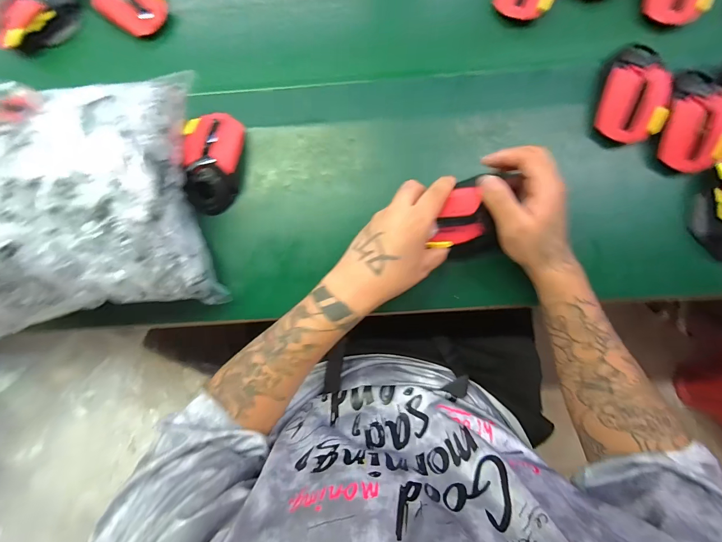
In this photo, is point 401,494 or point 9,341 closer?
point 401,494

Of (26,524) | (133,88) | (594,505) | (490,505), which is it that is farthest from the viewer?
(26,524)

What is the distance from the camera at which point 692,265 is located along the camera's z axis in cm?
40.4

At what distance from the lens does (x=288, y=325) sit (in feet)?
1.116

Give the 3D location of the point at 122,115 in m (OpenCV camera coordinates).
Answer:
(-0.234, -0.153, 0.325)

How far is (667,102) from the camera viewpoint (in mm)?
377

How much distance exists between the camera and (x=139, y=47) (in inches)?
18.13

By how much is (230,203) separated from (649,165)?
0.525 metres

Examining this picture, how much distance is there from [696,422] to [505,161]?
4.148 ft

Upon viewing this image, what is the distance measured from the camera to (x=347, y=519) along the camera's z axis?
23.2cm

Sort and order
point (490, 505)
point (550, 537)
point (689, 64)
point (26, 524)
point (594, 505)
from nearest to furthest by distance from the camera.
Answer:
point (550, 537)
point (490, 505)
point (594, 505)
point (689, 64)
point (26, 524)

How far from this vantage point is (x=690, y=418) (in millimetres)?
1038

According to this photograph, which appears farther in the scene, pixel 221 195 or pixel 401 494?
pixel 221 195

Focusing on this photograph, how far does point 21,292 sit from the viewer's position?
320mm

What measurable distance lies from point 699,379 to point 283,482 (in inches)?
58.49

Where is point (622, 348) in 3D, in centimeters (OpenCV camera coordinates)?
(27.4, 8.1, 34.8)

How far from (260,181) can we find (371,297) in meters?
0.224

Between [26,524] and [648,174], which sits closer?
[648,174]

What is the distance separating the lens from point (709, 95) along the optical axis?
0.374 m

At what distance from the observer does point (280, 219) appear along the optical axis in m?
0.429

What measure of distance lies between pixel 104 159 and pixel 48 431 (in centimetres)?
50.6

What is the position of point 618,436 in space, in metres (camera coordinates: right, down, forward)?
(0.261, 0.167, 0.337)

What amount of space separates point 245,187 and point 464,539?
0.418m
